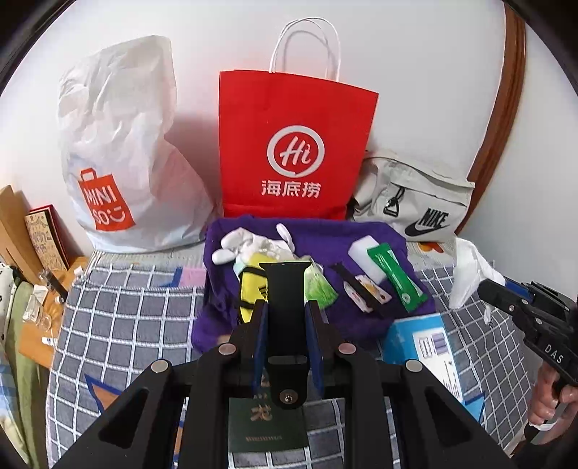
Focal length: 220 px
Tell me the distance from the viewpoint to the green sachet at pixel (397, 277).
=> Close to 32.1 centimeters.
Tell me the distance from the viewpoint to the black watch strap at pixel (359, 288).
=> Close to 32.5 centimeters.
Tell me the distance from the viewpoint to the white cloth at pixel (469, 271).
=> Close to 12.4 centimeters.
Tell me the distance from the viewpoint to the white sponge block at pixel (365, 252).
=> Close to 35.3 centimeters.
